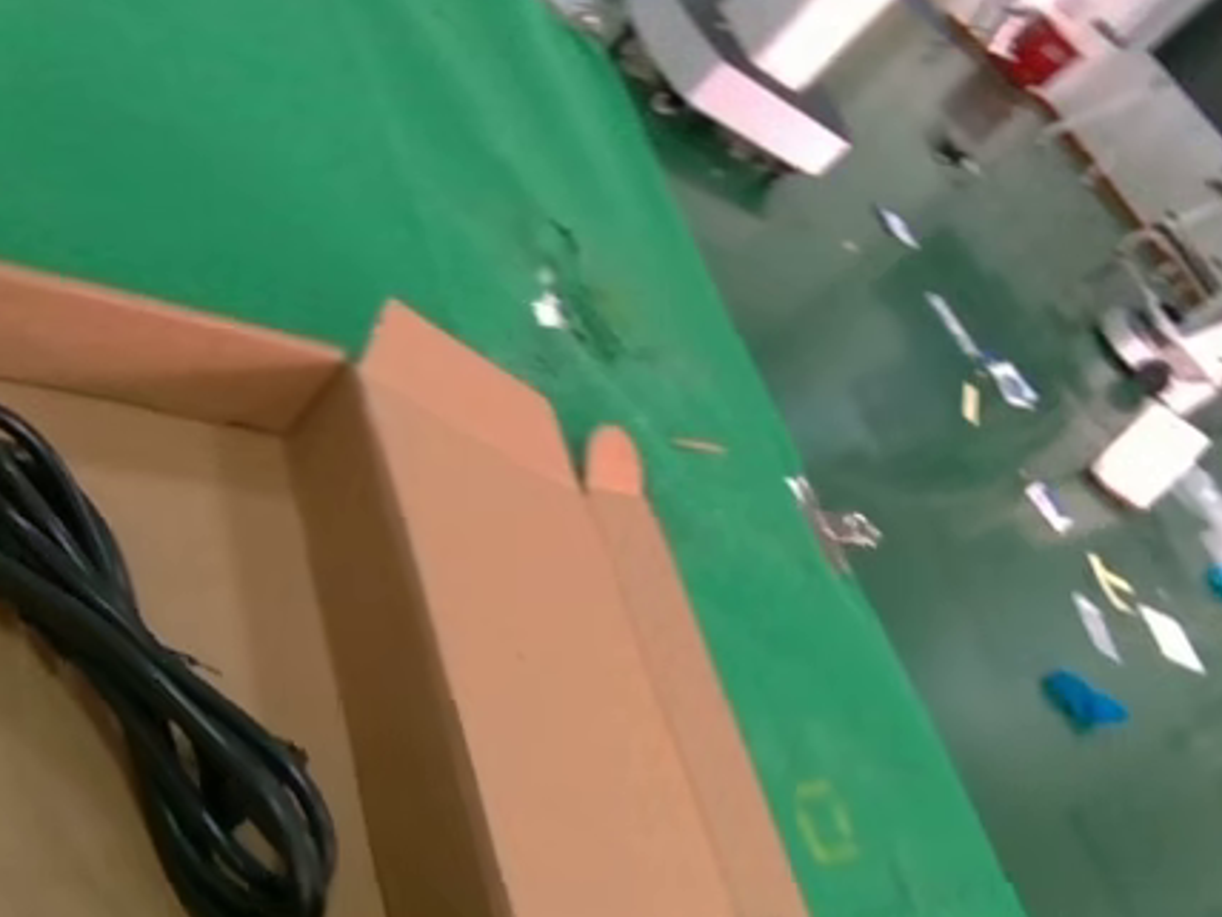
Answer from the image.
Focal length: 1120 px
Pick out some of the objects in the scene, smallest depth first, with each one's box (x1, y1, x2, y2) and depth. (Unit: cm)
white paper sheet: [1139, 606, 1205, 674]; 353.3 cm
white paper sheet: [985, 360, 1039, 411]; 404.0 cm
red container: [1002, 14, 1082, 91]; 679.7 cm

